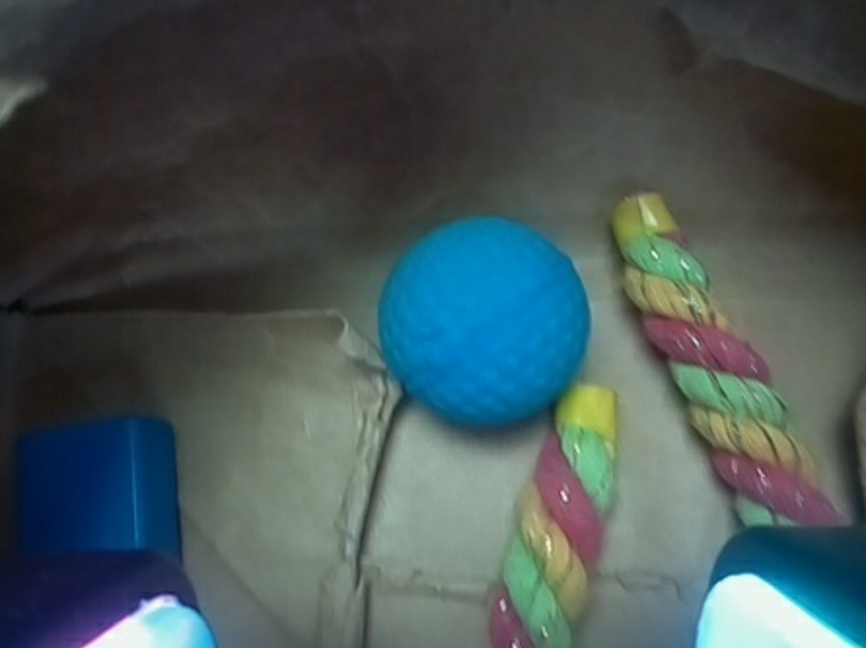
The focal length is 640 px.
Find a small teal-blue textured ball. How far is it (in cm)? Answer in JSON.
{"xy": [483, 322], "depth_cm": 11.0}
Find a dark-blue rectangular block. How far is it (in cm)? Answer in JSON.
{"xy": [98, 485], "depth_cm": 12.9}
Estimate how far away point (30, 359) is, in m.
0.151
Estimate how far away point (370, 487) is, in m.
0.138
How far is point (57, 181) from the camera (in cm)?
11.8
